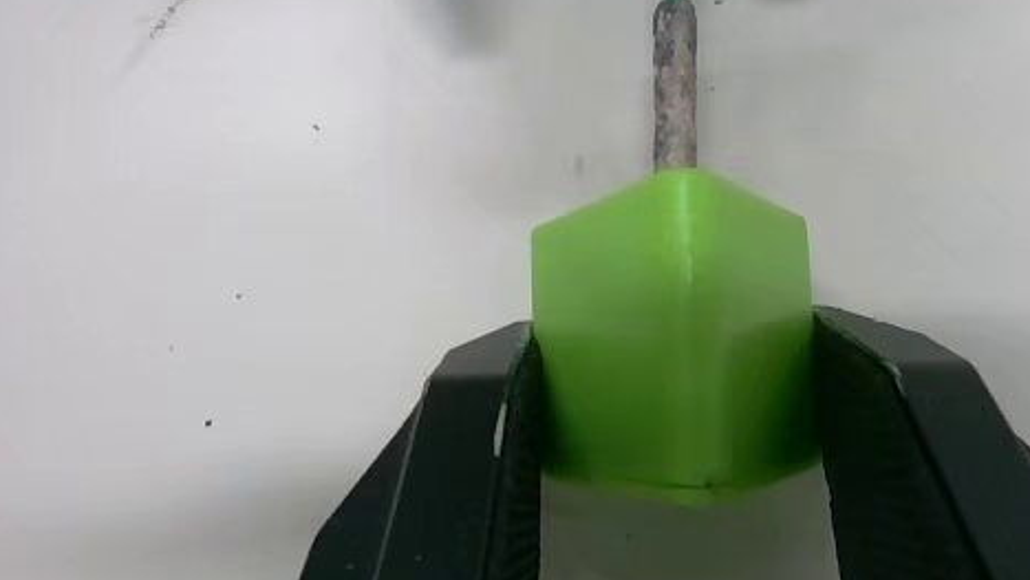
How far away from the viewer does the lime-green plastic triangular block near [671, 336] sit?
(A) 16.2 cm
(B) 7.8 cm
B
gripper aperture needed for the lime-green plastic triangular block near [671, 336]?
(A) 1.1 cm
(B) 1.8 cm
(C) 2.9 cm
C
